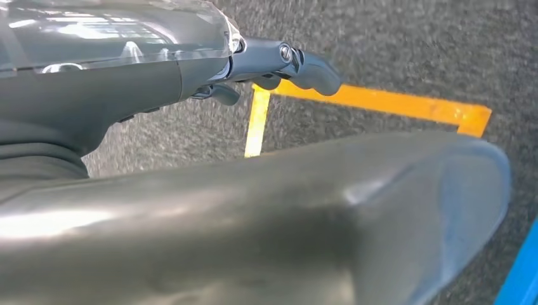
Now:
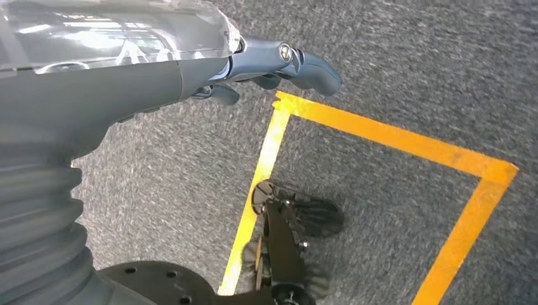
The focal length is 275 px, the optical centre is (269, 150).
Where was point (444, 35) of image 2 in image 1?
out of view
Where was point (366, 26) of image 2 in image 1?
out of view
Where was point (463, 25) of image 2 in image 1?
out of view
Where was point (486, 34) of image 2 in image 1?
out of view
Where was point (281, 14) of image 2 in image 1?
out of view
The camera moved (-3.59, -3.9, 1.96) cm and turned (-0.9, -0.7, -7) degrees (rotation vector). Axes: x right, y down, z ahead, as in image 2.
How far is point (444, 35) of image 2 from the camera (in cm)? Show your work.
Same point in image 1: out of view, so can't triangulate
Depth by eye ≈ 16.1 cm
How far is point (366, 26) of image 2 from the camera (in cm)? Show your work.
Same point in image 1: out of view, so can't triangulate
Depth by eye ≈ 17.5 cm
